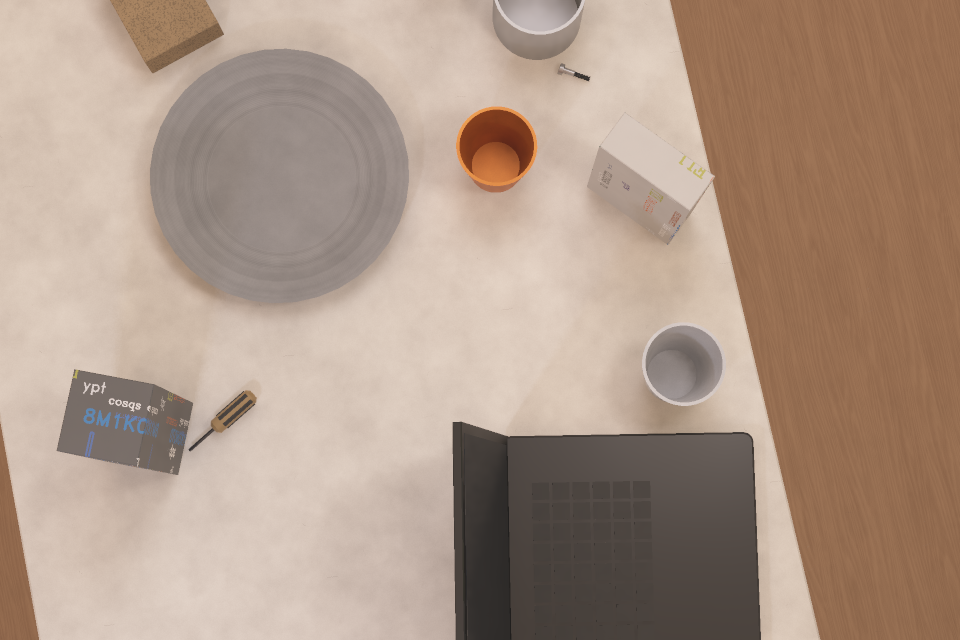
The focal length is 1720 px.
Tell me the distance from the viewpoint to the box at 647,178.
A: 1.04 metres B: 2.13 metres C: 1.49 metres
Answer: C
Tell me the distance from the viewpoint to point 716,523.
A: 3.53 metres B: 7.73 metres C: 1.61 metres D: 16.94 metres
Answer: C
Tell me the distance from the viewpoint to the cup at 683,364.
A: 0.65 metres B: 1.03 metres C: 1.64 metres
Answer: C
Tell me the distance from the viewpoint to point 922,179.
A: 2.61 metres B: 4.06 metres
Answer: A
